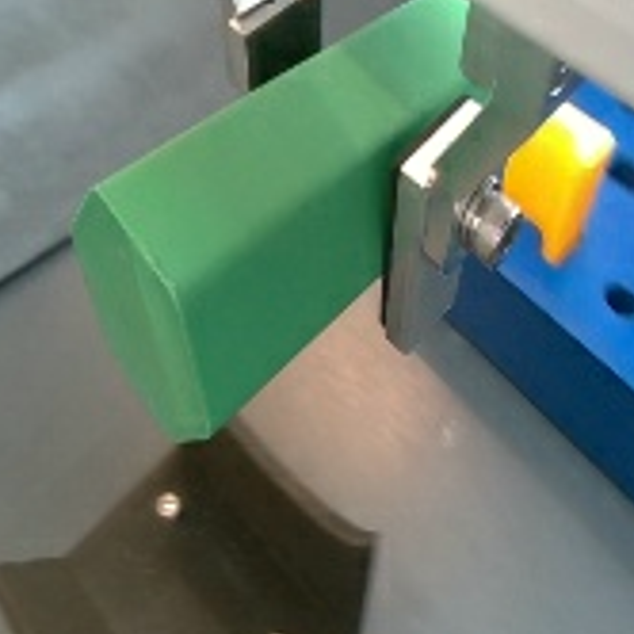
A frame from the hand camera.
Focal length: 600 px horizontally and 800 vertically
The point at (578, 364) is how far from the camera? I need it in centimetres. Answer in a sentence.
The range from the camera to the point at (578, 364) is 30.6 centimeters.
what's the gap in depth from the point at (624, 330) to the point at (460, 288)
I need it in centimetres. Answer in a sentence.
Compared with the point at (624, 330), the point at (460, 288) is farther from the lens by 4.9 centimeters.
For this image, is the point at (460, 414) less than 50 centimeters away from the camera?
Yes
Given the point at (418, 276) and the point at (215, 28), return the one closer to the camera. Answer in a sentence.
Looking at the point at (418, 276) and the point at (215, 28), the camera sits closer to the point at (418, 276).
From the camera, how far is the point at (425, 551)? I need it in centimetres. Answer in a sentence.
The point at (425, 551) is at a depth of 29.1 centimeters.
